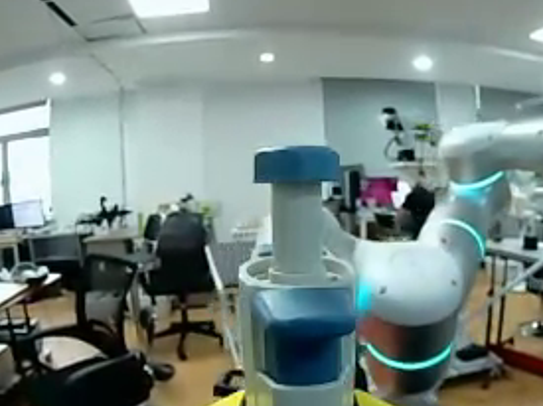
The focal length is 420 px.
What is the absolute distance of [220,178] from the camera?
5203mm

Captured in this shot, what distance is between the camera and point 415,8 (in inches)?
127.43

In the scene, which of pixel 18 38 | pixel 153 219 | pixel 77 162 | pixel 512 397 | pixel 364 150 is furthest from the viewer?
pixel 364 150

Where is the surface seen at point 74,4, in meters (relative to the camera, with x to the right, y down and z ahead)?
(-1.501, -1.525, 2.674)

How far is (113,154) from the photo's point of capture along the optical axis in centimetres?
505.9

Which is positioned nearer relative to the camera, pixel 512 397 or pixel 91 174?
pixel 512 397

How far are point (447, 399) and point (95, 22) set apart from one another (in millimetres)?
3739

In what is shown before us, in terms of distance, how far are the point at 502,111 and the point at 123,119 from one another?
538.4 centimetres

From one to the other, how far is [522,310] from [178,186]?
408.7 cm

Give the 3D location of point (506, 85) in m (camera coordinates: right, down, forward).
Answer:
(3.558, -1.886, 5.555)

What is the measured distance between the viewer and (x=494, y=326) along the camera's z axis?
2.82 meters

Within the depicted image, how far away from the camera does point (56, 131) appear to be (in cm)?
496.1

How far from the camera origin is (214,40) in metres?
3.72

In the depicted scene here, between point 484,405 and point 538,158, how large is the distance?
1.82m

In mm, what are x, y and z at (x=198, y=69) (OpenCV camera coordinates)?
(-870, -1583, 4749)

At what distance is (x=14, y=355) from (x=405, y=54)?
4.58 metres

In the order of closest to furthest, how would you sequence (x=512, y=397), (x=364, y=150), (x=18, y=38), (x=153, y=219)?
(x=512, y=397)
(x=153, y=219)
(x=18, y=38)
(x=364, y=150)

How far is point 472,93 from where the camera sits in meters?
5.65

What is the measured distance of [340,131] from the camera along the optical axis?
541.9cm

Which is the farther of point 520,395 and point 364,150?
point 364,150

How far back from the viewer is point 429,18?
344.4cm

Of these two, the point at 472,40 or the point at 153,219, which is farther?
the point at 472,40

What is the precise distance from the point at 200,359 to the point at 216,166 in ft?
9.55
